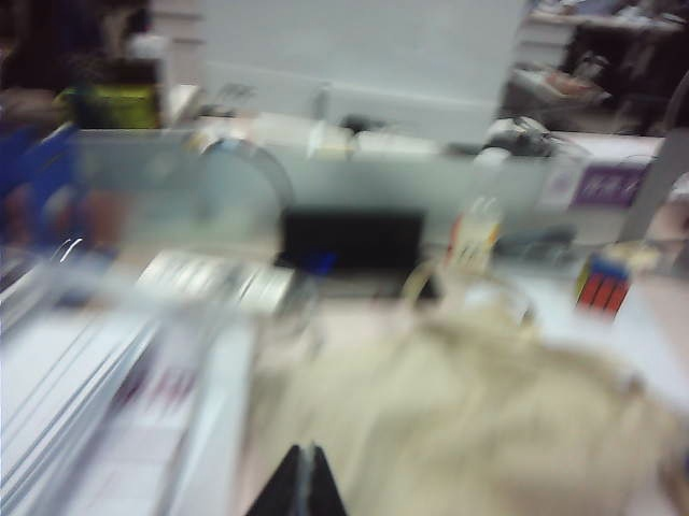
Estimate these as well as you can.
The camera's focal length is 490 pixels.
1. How far does the spot at [11, 326] lie from the point of view of this shot (cm)?
50.2 centimeters
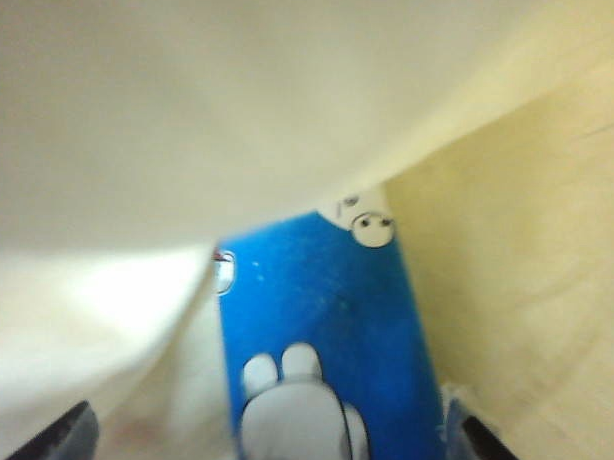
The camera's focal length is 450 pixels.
2. How far does the spot at [506, 364] lie from the point of view of this shot (cm)?
14.7 centimeters
